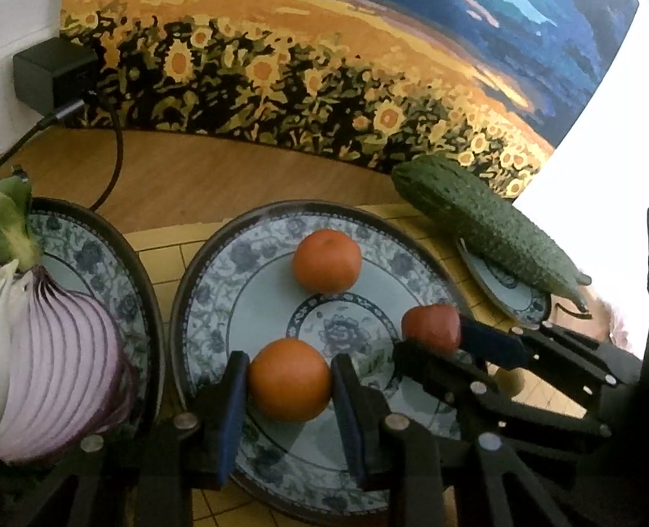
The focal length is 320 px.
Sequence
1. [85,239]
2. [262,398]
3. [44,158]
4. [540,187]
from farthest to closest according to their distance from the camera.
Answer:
1. [540,187]
2. [44,158]
3. [85,239]
4. [262,398]

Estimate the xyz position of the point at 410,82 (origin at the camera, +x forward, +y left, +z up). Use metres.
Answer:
(0.220, -0.074, 0.148)

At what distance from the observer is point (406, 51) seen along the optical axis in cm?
19.8

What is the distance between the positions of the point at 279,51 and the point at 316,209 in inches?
4.85

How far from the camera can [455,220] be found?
21.6 cm

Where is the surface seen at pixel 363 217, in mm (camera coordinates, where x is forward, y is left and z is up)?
(202, -25, 30)

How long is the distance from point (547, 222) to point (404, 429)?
43.1 cm

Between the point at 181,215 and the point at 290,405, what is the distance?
0.444 feet

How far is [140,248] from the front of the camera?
0.487 ft

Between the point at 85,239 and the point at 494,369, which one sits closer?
the point at 85,239

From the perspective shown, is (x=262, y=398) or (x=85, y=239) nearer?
(x=262, y=398)

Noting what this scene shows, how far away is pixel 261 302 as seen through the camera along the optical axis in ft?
0.500

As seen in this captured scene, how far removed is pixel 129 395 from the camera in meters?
0.076

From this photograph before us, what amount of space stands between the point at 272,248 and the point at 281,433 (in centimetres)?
9.6

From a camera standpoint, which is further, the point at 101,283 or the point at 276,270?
the point at 276,270

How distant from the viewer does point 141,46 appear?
0.156 meters

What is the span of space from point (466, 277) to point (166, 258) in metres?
0.224

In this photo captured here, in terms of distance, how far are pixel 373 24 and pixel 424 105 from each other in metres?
0.085

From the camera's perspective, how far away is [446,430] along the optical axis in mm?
145

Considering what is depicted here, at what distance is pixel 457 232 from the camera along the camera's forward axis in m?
0.224

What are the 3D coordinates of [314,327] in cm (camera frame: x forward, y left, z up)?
(15.7, 0.5, -3.2)

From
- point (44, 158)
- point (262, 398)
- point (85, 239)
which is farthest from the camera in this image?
point (44, 158)

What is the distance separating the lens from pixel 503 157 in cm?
29.0
